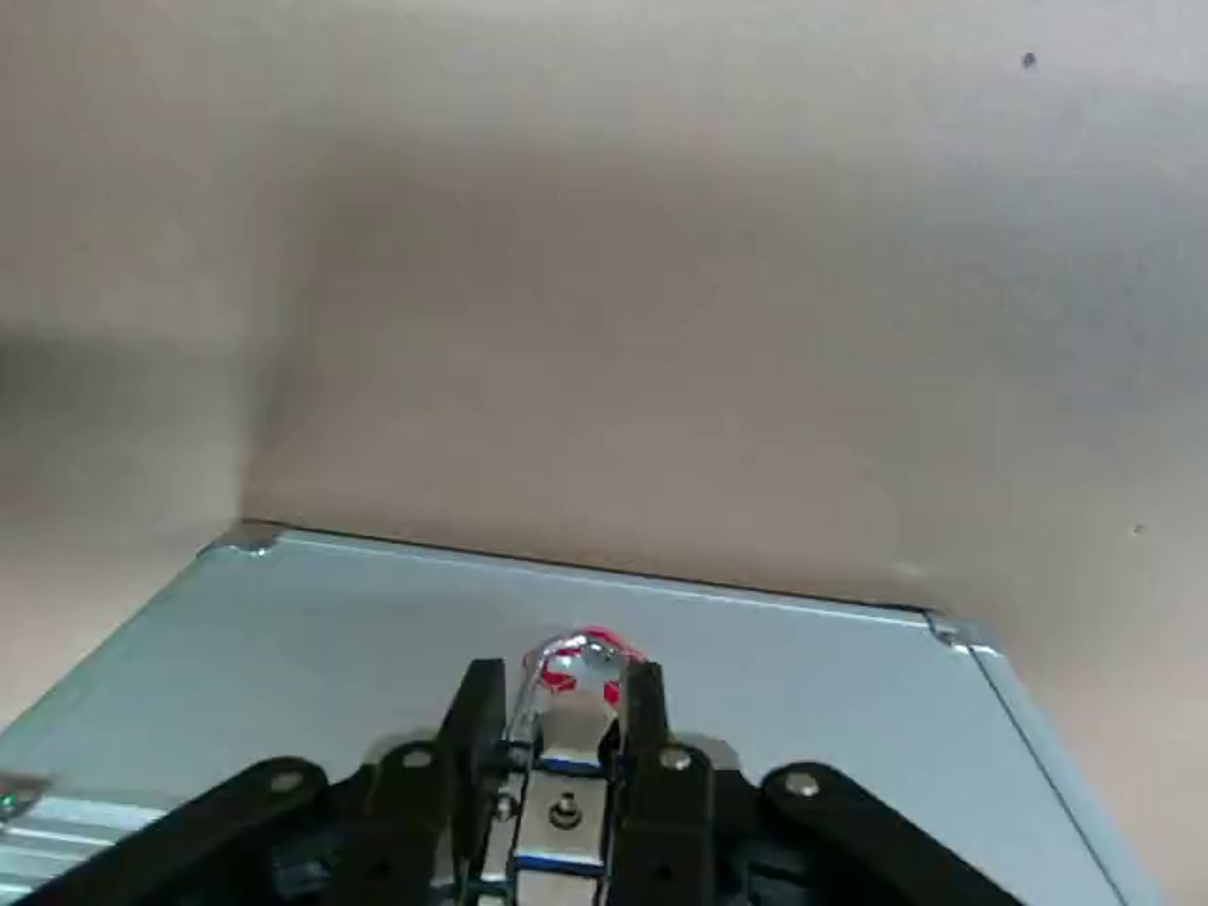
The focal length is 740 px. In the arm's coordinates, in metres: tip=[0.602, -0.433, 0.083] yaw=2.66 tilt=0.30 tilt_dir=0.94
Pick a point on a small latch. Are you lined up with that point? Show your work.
Small latch: pixel (576, 674)
Spot straight below the gripper: (570, 687)
Offset right in the picture ≈ -0.001 m
Offset up in the picture ≈ -0.012 m
Picture right, in the arm's axes = (cos(yaw), sin(yaw)) = (cos(2.66), sin(2.66)) = (-0.886, 0.463)
Picture up, in the arm's axes = (-sin(yaw), cos(yaw)) = (-0.463, -0.886)
Move = offset right × picture right + offset up × picture up = -0.001 × (-0.886, 0.463) + (-0.012) × (-0.463, -0.886) = (0.006, 0.010) m
Goal = tip + move = (0.602, -0.433) + (0.006, 0.010) = (0.608, -0.423) m
Length of the move = √(0.006² + 0.010²) = 0.012 m
Lined up (within 0.02 m)? 0.012 < 0.02, so yes
